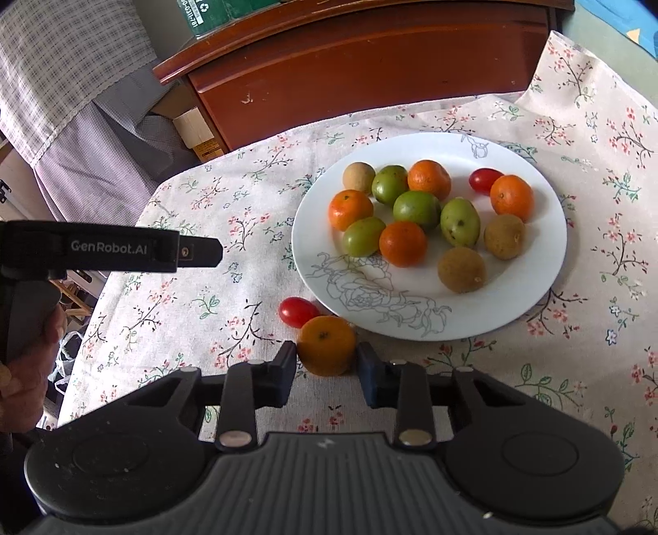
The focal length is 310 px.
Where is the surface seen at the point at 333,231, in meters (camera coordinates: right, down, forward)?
(0.006, -0.035, 0.228)

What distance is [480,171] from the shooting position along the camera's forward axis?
0.655ft

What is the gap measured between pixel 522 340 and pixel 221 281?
22.6 centimetres

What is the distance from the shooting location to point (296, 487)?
4.4 cm

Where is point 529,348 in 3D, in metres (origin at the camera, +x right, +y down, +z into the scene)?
(0.112, 0.039, 0.138)

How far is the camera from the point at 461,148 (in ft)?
0.774

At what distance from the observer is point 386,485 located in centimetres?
4.4

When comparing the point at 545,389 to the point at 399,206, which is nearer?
the point at 545,389

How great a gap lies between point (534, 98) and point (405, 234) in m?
0.273

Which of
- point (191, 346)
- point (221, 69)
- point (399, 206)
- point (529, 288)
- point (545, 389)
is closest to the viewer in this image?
point (545, 389)

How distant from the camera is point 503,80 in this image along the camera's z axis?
252mm

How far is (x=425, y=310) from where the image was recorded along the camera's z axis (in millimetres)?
166

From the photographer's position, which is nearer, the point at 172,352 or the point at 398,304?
the point at 398,304

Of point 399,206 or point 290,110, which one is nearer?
point 399,206

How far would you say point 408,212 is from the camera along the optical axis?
19.2cm

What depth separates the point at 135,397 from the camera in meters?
0.066

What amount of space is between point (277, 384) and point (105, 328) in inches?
10.88

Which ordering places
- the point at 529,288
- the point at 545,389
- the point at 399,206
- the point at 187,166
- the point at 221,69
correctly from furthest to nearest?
1. the point at 187,166
2. the point at 221,69
3. the point at 399,206
4. the point at 529,288
5. the point at 545,389

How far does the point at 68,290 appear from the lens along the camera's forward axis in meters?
0.654

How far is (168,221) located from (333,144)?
219 millimetres

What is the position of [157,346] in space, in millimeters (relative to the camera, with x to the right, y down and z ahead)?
(-142, 59, 228)

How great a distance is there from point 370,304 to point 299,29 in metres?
0.284

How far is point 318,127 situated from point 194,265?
0.828 ft
